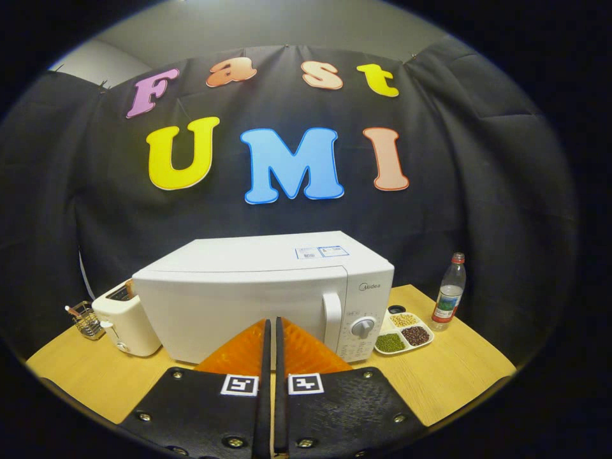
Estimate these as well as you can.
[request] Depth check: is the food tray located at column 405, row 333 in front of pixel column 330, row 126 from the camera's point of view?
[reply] yep
